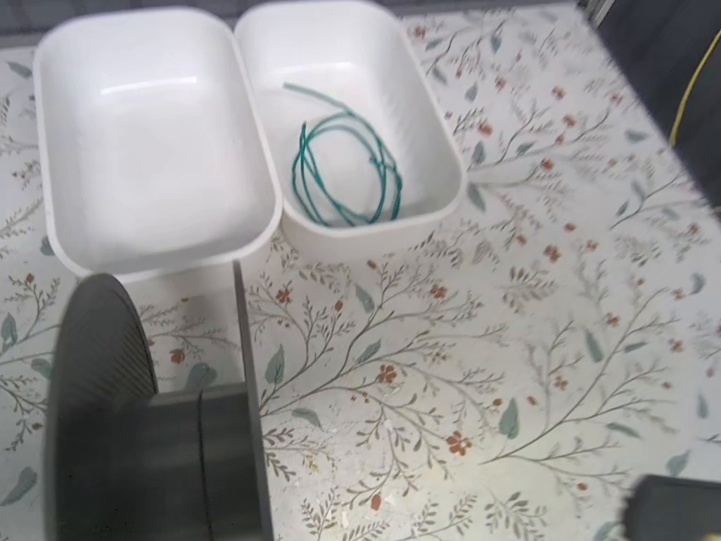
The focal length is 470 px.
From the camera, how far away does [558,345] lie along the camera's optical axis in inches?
16.79

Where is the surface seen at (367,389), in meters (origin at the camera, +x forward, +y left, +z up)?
(0.374, -0.005, -0.091)

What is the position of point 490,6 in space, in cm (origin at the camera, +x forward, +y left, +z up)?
(64.5, -16.1, 30.5)

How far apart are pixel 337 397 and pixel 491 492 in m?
0.136

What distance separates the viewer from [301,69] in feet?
1.681

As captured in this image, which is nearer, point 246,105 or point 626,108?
point 246,105

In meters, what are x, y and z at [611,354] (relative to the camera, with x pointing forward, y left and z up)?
(0.433, -0.225, -0.073)

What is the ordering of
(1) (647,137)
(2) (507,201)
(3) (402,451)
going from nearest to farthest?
(3) (402,451) < (2) (507,201) < (1) (647,137)

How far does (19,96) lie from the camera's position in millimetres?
445

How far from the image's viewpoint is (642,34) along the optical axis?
0.672m

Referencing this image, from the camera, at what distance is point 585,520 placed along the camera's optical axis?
0.357m

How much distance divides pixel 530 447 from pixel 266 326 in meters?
0.233

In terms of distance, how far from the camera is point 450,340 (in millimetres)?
409

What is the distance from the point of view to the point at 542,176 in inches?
20.51

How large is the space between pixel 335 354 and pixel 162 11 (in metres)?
0.317

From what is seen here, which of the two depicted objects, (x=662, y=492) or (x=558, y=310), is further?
(x=558, y=310)

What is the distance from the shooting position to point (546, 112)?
1.866ft

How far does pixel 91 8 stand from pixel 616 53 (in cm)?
66.7

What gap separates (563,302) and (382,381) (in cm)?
19.3

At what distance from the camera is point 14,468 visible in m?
0.300

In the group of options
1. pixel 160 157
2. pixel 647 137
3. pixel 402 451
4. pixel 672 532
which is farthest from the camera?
pixel 647 137

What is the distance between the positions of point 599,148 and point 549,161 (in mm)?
70

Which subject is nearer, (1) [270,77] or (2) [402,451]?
(2) [402,451]
